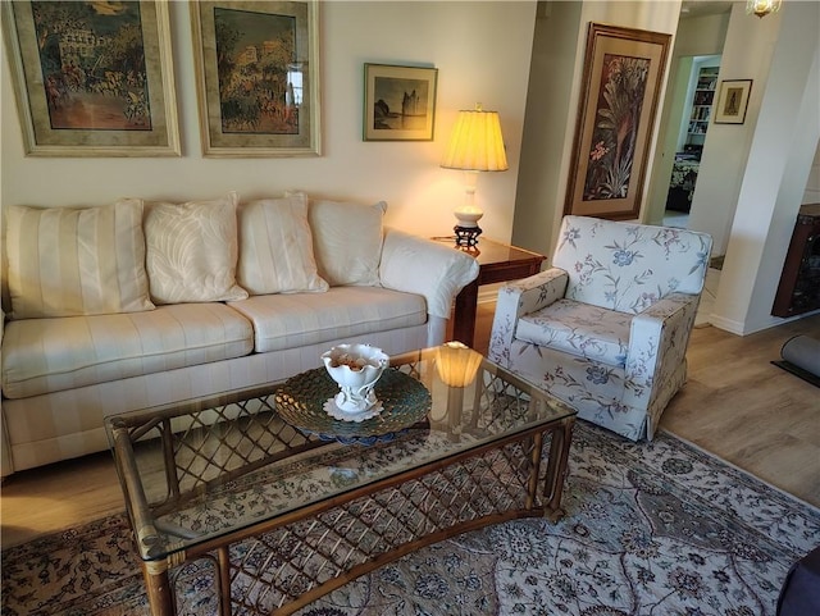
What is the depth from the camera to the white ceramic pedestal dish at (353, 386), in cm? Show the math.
Edge pixels: (356, 343), (356, 422)
Actual size across the line of sight ≈ 23.1 cm
Apparent size = 422 - 343 = 79 px
Focal length ≈ 570 px
Distance = focal length * actual size / apparent size = 570 * 23.1 / 79 = 166.7 cm
